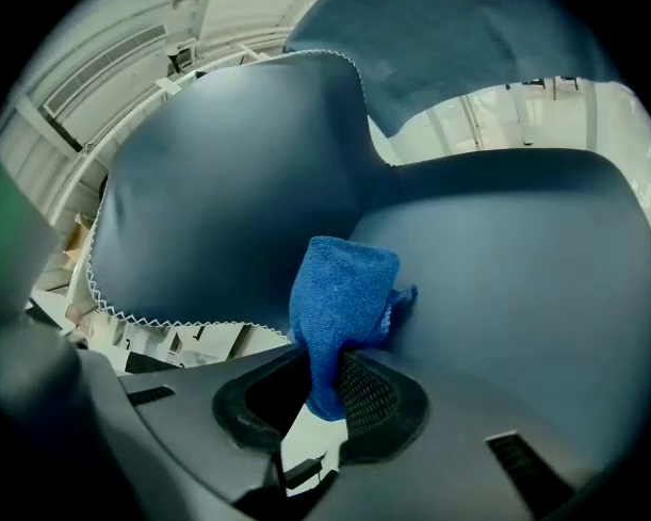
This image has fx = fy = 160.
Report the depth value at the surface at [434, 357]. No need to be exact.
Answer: 0.10 meters, roughly.
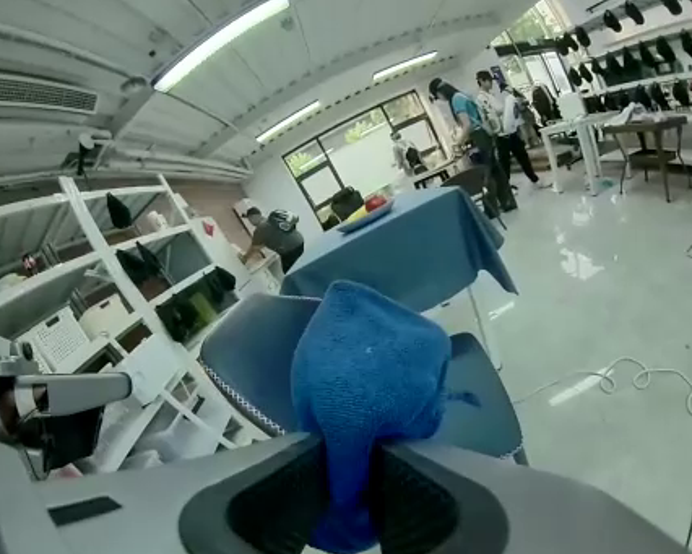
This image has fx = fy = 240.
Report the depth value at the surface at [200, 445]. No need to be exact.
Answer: 1.00 meters, roughly.
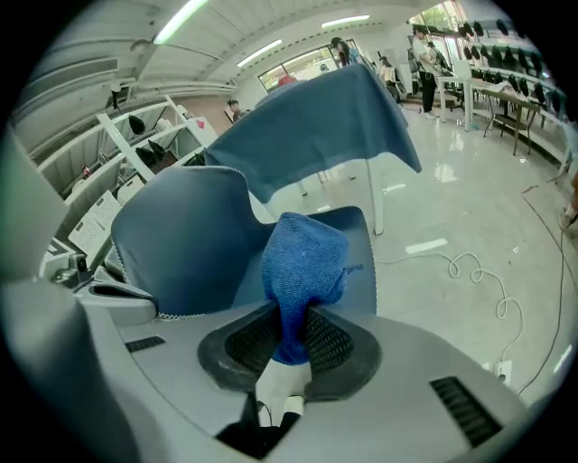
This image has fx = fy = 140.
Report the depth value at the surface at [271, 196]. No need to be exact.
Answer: 0.61 meters, roughly.
